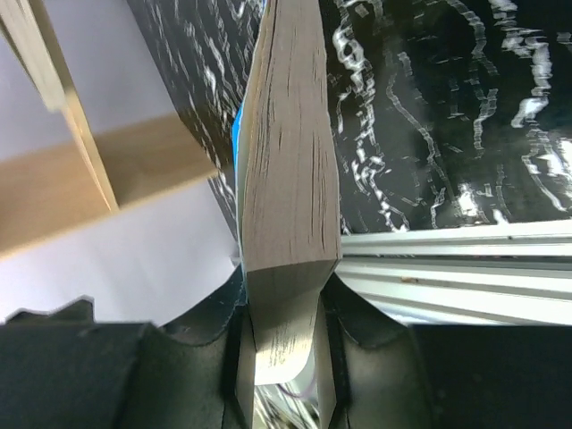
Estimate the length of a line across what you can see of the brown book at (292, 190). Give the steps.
Real span ≈ 2.8 cm
Edges: (238, 192), (338, 189)
Span in pixels = √((338 − 238)² + (192 − 189)²) = 100 px
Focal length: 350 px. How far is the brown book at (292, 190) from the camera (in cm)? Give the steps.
Depth = focal length × real span ÷ span in pixels = 350 × 2.8 ÷ 100 = 9.8 cm
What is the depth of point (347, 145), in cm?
37.0
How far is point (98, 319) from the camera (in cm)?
74.9
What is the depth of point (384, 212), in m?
0.366
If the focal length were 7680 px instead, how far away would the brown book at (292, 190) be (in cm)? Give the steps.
Depth = focal length × real span ÷ span in pixels = 7680 × 2.8 ÷ 100 = 215.0 cm
